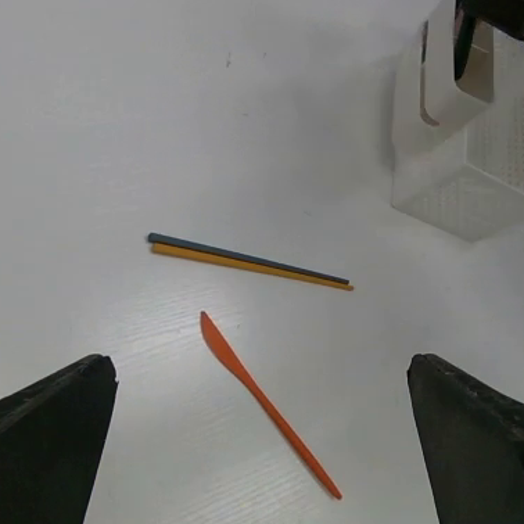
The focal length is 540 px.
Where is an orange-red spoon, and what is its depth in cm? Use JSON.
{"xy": [212, 334], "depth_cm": 42.6}
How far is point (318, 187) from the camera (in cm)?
51.3
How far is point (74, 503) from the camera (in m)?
0.122
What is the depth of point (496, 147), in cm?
54.4
